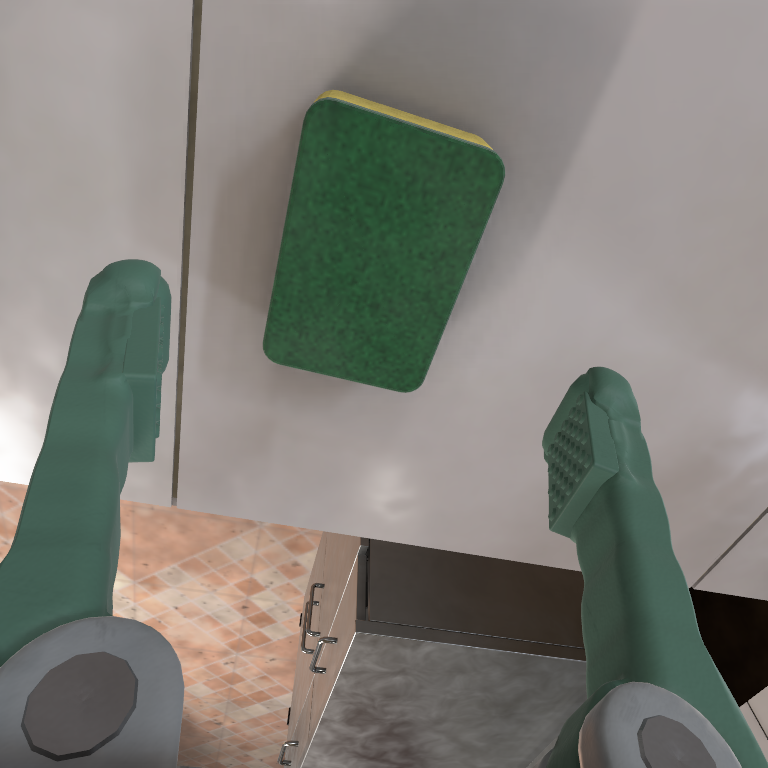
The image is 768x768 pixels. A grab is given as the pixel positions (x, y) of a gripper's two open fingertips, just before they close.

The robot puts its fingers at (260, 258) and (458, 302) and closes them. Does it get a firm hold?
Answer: Yes

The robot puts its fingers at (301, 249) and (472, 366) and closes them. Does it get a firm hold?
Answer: No

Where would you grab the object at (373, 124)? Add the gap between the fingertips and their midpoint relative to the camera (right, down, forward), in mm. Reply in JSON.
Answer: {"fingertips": [[258, 214], [478, 275]], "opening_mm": 88, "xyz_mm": [-4, -53, 200]}

